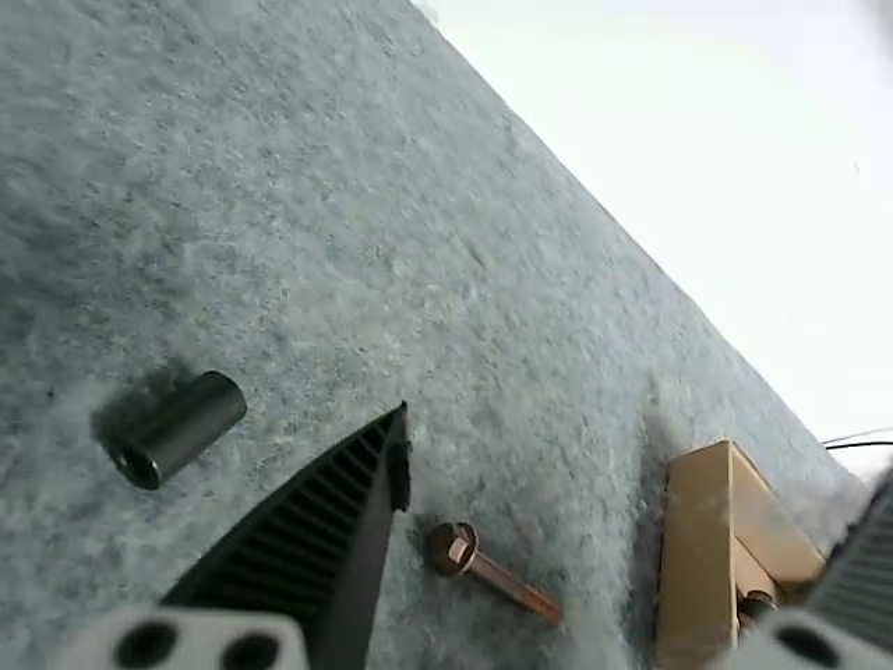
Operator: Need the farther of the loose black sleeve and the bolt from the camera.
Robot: the bolt
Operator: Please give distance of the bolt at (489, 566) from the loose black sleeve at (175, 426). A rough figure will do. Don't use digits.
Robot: five inches
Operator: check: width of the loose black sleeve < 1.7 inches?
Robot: yep
